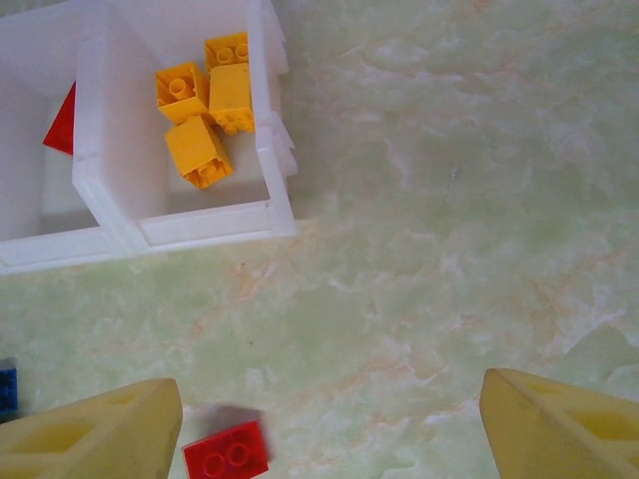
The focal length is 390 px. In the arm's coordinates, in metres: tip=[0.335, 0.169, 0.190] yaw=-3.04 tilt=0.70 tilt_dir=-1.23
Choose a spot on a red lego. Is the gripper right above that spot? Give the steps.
Red lego: at (227, 451)
Where the gripper would land: (381, 355)
Offset right in the picture ≈ -0.100 m
Offset up in the picture ≈ -0.057 m
Picture right, in the arm's axes = (cos(yaw), sin(yaw)) = (cos(-3.04), sin(-3.04)) = (-0.995, -0.101)
Picture up, in the arm's axes = (-sin(yaw), cos(yaw)) = (0.101, -0.995)
Move = offset right × picture right + offset up × picture up = -0.100 × (-0.995, -0.101) + (-0.057) × (0.101, -0.995) = (0.094, 0.067) m
Target = tip + move = (0.335, 0.169) + (0.094, 0.067) = (0.429, 0.236) m
Length of the move = √(0.094² + 0.067²) = 0.115 m
Lined up (within 0.02 m)? 0.115 ≥ 0.02, so no
